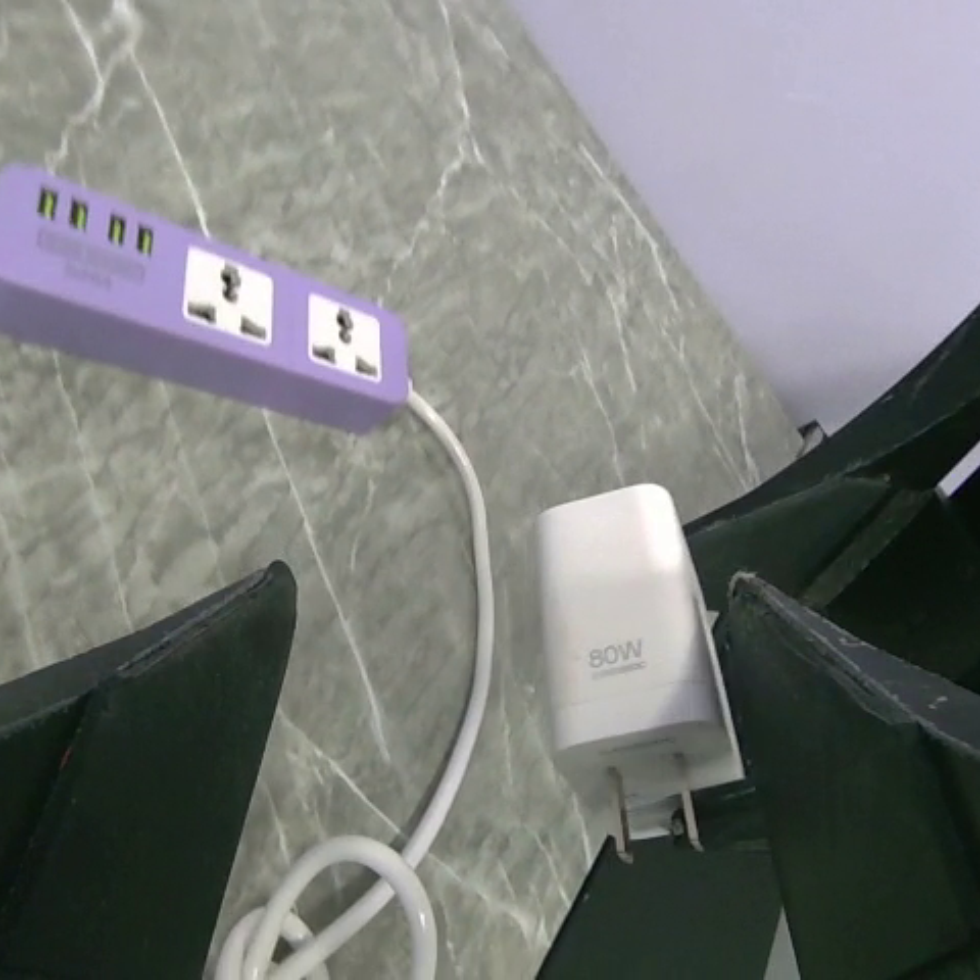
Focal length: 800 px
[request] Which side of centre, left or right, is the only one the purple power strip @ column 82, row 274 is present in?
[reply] left
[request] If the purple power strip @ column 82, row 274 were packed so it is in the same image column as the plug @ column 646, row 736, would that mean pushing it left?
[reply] no
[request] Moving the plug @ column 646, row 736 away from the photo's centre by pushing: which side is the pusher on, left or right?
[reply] left
